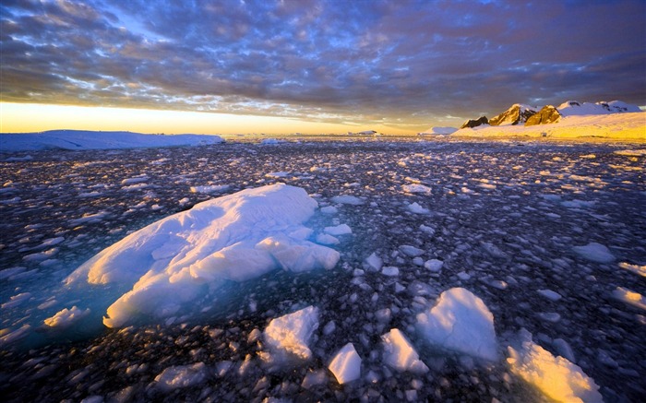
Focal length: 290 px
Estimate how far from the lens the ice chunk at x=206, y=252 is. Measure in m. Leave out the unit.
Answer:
4.0
